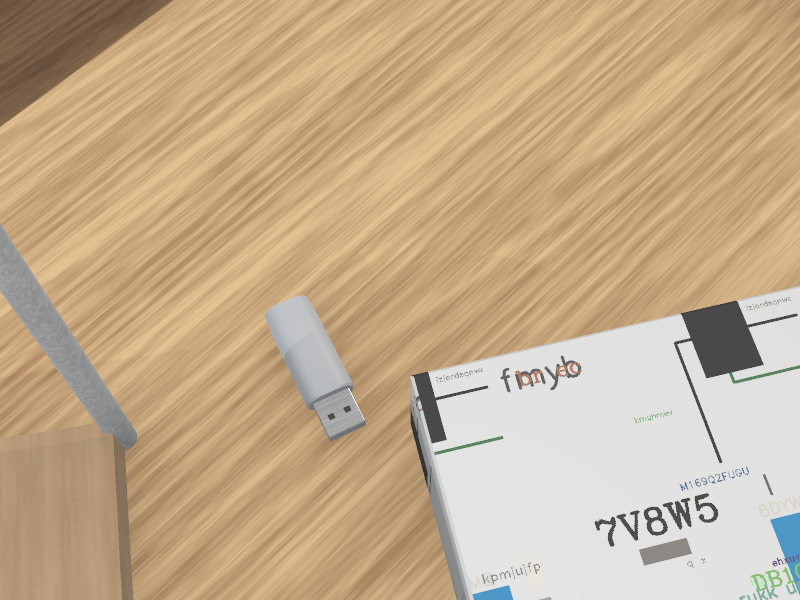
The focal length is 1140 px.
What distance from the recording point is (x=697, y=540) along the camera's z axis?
0.292 metres

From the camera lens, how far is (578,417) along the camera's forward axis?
30.7 cm

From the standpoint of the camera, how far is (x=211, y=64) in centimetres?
41.0

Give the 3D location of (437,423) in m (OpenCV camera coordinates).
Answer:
(0.010, 0.033, 0.307)

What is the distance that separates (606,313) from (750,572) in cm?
10.3

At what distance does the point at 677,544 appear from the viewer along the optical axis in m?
0.292

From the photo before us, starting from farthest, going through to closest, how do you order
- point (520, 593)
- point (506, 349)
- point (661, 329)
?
point (506, 349) → point (661, 329) → point (520, 593)

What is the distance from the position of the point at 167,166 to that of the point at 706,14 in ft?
0.663

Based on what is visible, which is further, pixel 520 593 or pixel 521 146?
pixel 521 146

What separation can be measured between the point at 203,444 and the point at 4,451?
5.7 centimetres

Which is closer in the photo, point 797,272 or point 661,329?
point 661,329

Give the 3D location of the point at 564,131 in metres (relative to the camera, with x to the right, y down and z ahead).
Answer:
(0.057, -0.058, 0.396)

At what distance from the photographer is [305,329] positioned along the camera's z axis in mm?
352

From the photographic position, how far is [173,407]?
1.157 ft

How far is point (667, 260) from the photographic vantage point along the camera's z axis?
37.3cm

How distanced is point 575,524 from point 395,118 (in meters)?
0.167

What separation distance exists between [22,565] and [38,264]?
0.104 m

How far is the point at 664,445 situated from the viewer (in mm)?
303

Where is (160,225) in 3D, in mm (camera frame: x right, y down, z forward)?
(-80, -25, 381)

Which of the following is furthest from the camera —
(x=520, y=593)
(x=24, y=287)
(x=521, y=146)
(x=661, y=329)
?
(x=521, y=146)

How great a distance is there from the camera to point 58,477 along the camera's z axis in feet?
1.075

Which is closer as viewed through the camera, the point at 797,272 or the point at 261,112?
the point at 797,272

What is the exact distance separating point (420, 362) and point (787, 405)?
111mm
